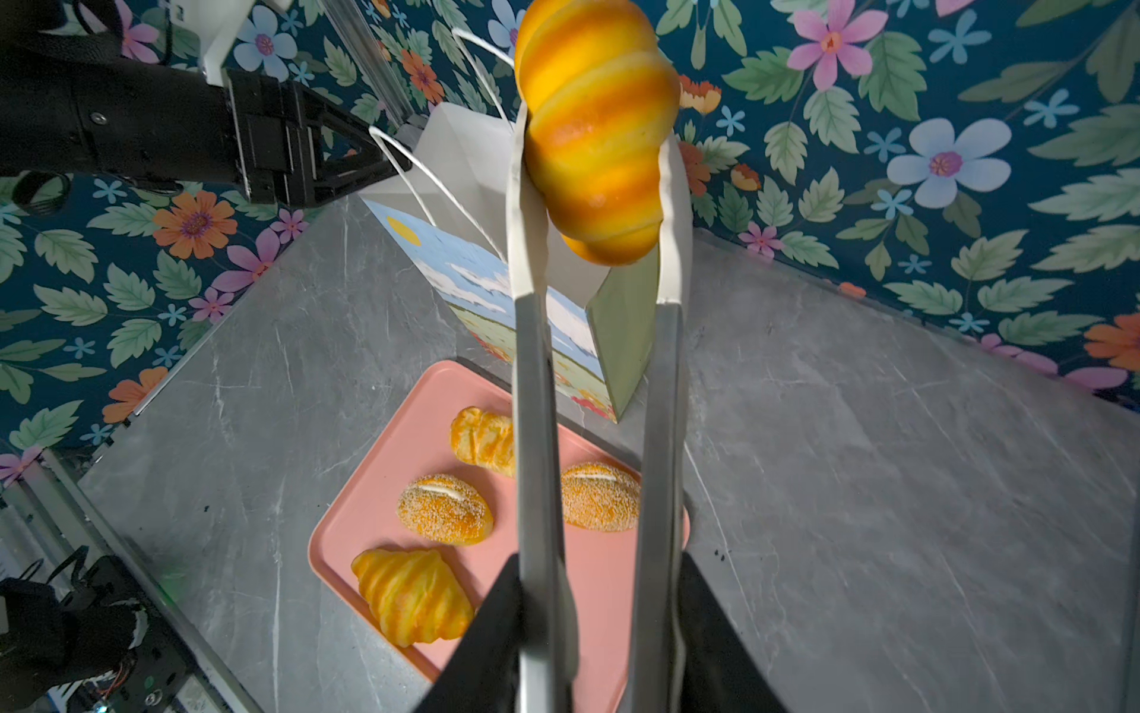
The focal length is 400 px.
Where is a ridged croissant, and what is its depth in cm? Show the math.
Location: (595, 135)
Edges: (525, 133), (670, 133)
Size in pixels = 670 − 525 = 145 px
Actual size ≈ 4.1 cm
Depth = focal length × actual size ÷ size in pixels = 400 × 4.1 ÷ 145 = 11.3 cm
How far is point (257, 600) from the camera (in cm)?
46.5
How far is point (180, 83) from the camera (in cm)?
22.0
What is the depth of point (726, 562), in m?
0.421
